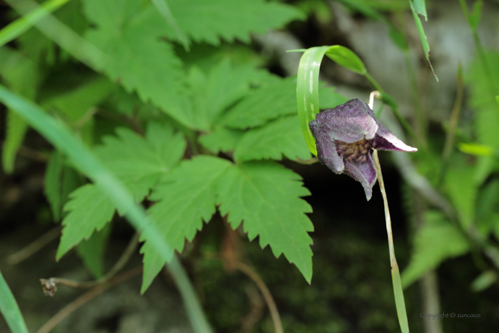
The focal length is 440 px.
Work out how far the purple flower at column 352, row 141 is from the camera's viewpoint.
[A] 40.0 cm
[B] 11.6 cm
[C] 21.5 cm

B

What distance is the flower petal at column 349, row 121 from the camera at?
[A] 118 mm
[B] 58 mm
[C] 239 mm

A

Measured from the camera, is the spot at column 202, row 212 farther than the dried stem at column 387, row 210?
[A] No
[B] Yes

B

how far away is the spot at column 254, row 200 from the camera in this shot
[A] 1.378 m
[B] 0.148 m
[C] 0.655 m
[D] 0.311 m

B

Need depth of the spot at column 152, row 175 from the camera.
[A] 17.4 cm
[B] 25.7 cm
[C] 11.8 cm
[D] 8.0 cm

A

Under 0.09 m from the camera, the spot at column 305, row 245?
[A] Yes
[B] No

B

